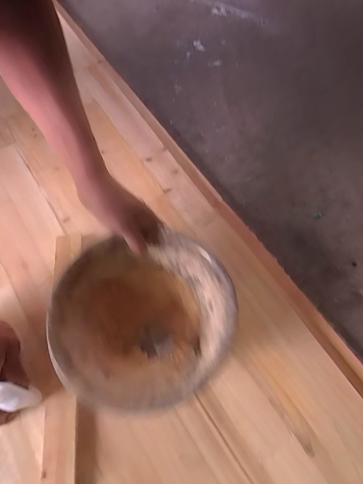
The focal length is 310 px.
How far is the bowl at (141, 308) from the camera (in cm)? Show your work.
Edges: (45, 320), (237, 320)
Actual size ≈ 27.1 cm
Size in the image = 237 - 45 = 192 px
Depth = focal length × actual size / size in the image = 310 × 27.1 / 192 = 43.8 cm
